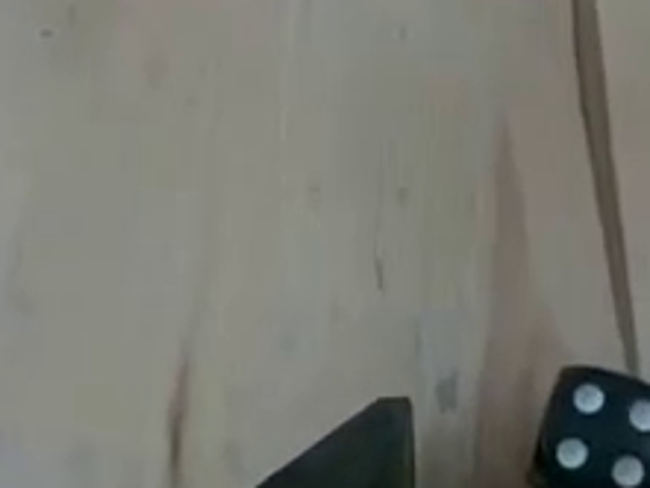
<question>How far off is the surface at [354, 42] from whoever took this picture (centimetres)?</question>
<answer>13.3</answer>
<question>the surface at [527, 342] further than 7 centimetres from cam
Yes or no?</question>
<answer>yes</answer>
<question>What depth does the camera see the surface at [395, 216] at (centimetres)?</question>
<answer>12.3</answer>
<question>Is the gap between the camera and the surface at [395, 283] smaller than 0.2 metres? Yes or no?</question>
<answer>yes</answer>
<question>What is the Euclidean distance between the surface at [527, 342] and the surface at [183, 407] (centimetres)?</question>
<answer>4.3</answer>
